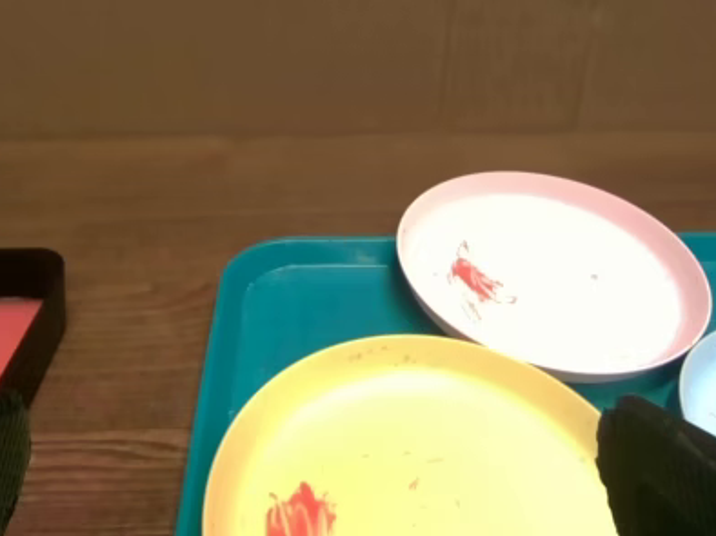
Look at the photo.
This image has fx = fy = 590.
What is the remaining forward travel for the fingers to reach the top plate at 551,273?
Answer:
26.0 cm
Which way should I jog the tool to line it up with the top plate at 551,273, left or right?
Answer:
right
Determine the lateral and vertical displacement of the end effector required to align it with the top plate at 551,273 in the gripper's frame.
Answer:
15.4 cm to the right, then 13.4 cm down
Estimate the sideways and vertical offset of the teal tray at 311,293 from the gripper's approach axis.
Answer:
0.3 cm to the left, then 14.3 cm down
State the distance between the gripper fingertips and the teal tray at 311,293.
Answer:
28.8 cm
